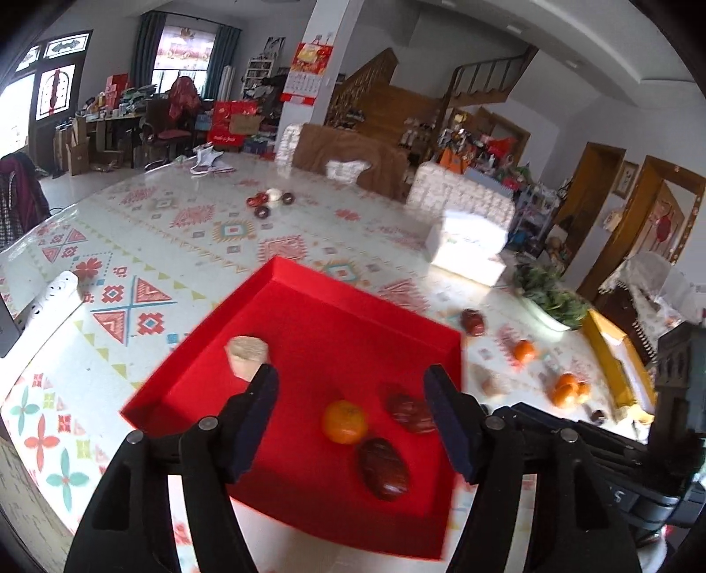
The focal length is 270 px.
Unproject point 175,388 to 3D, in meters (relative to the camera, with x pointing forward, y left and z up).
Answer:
(0.180, 0.145, -0.075)

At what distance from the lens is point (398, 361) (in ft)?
0.91

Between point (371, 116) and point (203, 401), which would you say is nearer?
point (203, 401)

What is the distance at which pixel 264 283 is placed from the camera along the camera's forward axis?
301 millimetres

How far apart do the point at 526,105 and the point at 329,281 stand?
17.201 ft

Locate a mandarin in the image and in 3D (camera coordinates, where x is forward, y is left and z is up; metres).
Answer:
(344, 420), at (0.181, 0.005, -0.089)

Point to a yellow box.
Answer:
(618, 357)

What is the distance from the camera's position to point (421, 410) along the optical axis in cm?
20.9

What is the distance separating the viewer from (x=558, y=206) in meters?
2.97

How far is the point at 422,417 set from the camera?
0.667 ft

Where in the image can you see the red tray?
[308,300]

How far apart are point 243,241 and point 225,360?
0.698 feet

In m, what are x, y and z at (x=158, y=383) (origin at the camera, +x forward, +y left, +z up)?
(0.160, 0.147, -0.065)

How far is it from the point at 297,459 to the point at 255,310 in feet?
0.52

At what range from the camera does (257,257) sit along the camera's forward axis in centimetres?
35.1

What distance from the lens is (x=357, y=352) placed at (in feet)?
0.89

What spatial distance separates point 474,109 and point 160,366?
5.13 metres

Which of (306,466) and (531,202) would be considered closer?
(306,466)

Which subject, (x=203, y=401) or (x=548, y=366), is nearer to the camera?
(x=203, y=401)

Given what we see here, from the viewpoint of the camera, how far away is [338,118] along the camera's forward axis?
121.65 inches

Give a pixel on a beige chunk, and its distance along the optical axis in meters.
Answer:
(247, 352), 0.205 meters

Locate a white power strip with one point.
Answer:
[53,303]
